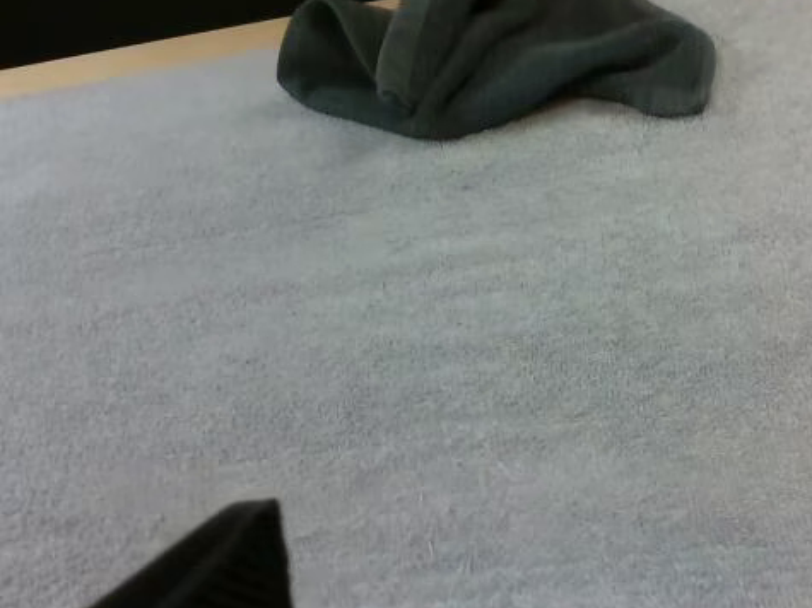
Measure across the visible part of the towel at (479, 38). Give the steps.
Actual span ~ 23.6 cm
Opposite edges: (279, 58), (682, 19)
Span in the image = sqrt((682 - 279)**2 + (58 - 19)**2) = 405 px
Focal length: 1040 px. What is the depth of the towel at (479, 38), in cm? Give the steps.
Depth = focal length * actual span / span in the image = 1040 * 23.6 / 405 = 60.6 cm
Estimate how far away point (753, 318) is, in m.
0.435
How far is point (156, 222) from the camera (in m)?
0.604
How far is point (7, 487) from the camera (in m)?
0.475
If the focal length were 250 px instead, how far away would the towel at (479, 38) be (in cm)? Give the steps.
Depth = focal length * actual span / span in the image = 250 * 23.6 / 405 = 14.6 cm
